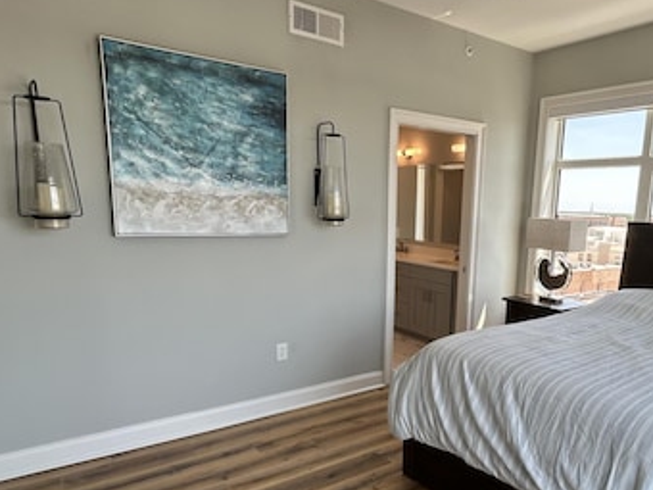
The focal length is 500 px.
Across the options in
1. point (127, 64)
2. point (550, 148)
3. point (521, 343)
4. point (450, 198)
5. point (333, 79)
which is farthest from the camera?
point (450, 198)

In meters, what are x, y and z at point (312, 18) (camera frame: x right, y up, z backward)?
(-0.04, 1.32, -3.26)

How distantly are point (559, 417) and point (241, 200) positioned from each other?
7.07 ft

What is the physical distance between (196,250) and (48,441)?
123 centimetres

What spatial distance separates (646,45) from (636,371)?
265 cm

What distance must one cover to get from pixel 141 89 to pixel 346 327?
186 cm

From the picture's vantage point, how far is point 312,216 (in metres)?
3.38

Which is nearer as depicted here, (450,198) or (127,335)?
(127,335)

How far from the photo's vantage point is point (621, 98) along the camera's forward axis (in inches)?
138

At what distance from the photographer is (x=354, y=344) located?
364 cm

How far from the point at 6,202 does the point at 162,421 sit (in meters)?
1.36

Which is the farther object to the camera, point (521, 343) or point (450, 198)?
point (450, 198)

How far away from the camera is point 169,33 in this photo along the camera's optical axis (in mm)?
2946

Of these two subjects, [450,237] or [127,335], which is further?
[450,237]

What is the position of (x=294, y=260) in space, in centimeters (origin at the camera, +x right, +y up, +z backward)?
(-17, -12, -336)

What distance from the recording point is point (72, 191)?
2697mm

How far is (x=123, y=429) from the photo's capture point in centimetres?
295

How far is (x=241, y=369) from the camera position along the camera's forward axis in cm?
325

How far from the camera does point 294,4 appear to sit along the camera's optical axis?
321 cm

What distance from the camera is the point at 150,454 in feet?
9.51

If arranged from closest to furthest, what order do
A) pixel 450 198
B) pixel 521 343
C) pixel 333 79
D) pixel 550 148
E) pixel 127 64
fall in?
pixel 521 343, pixel 127 64, pixel 333 79, pixel 550 148, pixel 450 198

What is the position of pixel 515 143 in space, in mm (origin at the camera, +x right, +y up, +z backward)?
(1654, 858, -4230)

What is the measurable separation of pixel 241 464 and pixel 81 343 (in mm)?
1036
